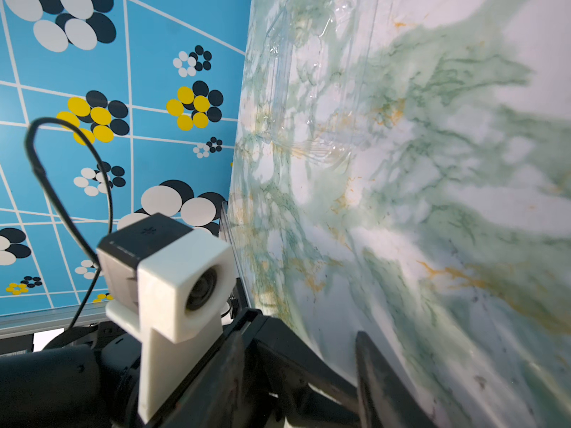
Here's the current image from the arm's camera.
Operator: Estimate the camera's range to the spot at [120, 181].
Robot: 47.3 centimetres.
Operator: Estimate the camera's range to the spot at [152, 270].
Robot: 8.2 centimetres.
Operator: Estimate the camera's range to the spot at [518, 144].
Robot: 7.7 centimetres.
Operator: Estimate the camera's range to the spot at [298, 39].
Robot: 21.5 centimetres.
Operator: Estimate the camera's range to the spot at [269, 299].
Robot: 26.9 centimetres.
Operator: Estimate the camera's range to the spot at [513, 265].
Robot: 7.9 centimetres.
